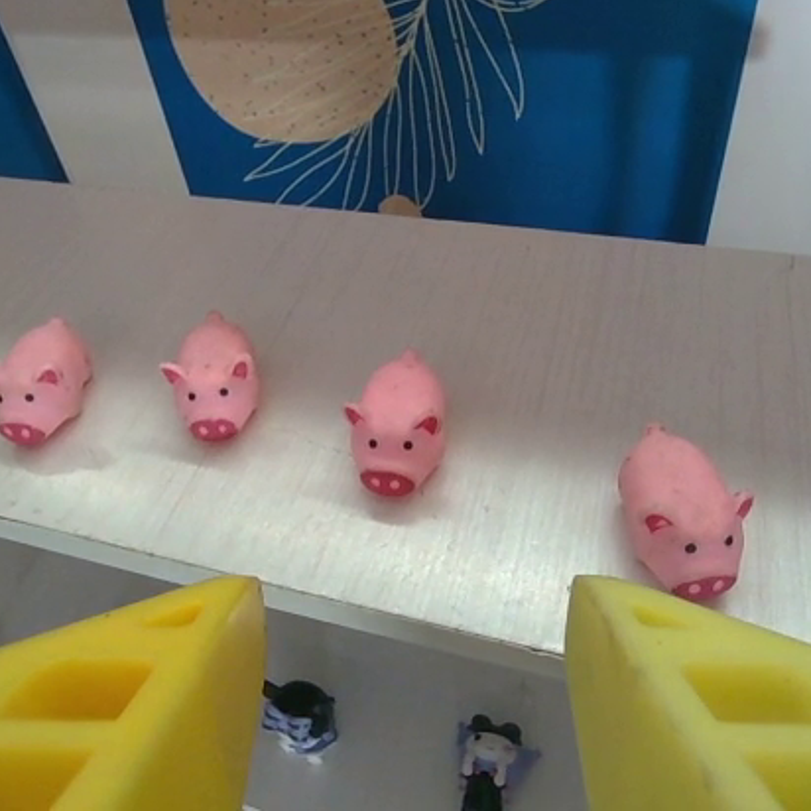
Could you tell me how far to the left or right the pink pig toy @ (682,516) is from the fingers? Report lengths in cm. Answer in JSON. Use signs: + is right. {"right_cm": 7.4}
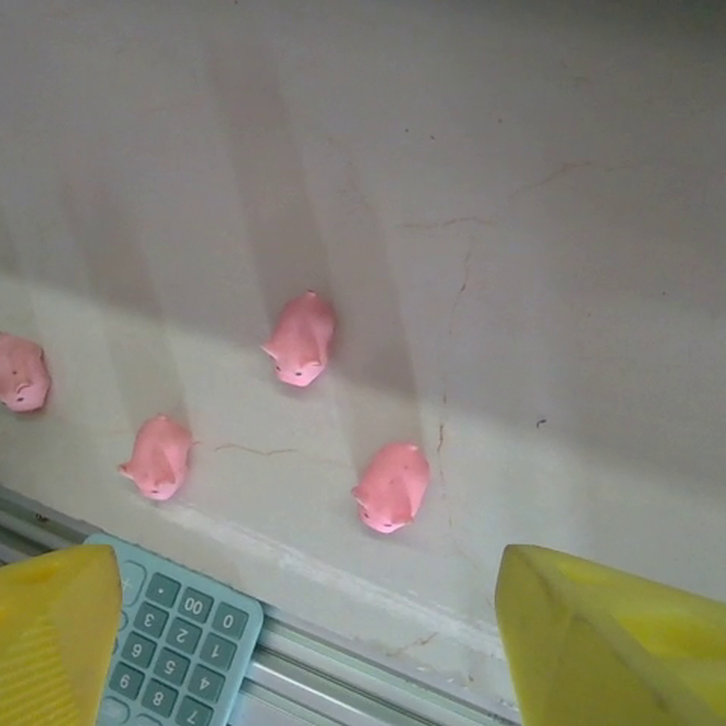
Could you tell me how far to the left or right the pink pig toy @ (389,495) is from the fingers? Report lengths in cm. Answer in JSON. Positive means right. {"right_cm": 3.9}
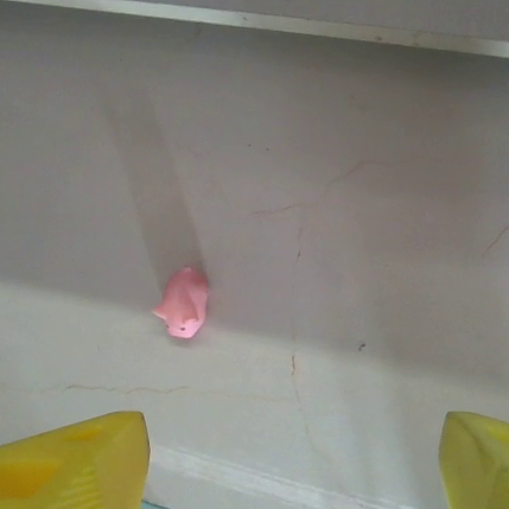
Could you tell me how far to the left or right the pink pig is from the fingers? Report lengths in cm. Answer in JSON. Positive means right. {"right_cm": -7.5}
